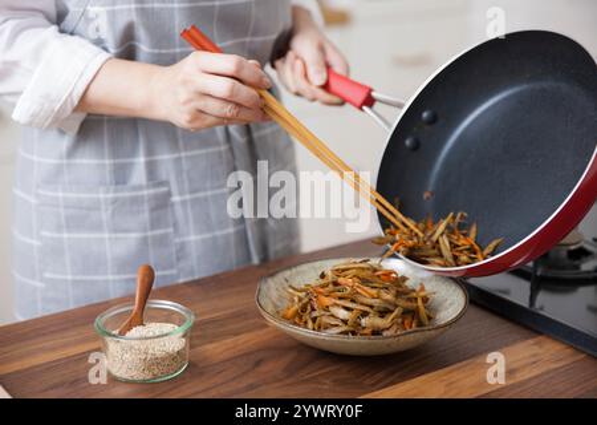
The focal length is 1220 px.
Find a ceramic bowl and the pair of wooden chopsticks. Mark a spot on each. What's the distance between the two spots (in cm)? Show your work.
Ceramic bowl: at (362, 345), depth ≈ 109.5 cm
Pair of wooden chopsticks: at (311, 140), depth ≈ 122.9 cm
Difference across the image ≈ 19.8 cm
Depth difference = 122.9 - 109.5 = 13.4 cm
Straight-line distance = sqrt(difference across the image^2 + depth difference^2) = sqrt(19.8^2 + 13.4^2) = 23.9 cm
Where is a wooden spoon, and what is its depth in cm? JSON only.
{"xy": [139, 298], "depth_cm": 117.2}
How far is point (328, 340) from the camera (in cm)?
109.5
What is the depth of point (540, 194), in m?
1.232
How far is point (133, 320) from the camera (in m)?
1.162
